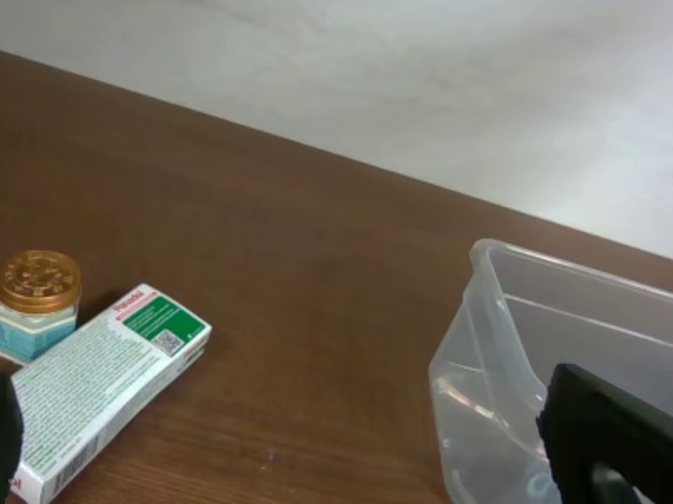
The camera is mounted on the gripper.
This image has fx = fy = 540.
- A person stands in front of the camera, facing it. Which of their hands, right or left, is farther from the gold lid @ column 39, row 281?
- left
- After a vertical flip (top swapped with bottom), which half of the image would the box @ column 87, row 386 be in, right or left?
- left
